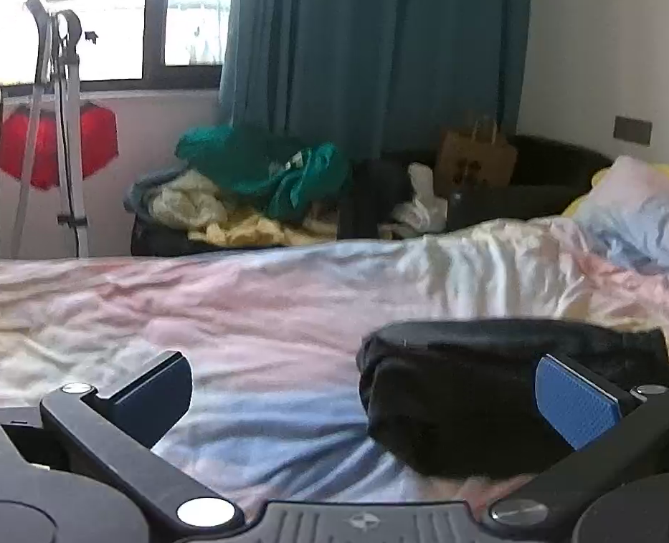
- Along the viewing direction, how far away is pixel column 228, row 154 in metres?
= 1.79
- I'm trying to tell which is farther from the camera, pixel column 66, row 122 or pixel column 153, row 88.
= pixel column 153, row 88
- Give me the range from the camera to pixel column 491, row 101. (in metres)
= 2.24
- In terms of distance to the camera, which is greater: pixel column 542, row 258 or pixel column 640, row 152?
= pixel column 640, row 152
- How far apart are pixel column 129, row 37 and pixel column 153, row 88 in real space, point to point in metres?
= 0.24
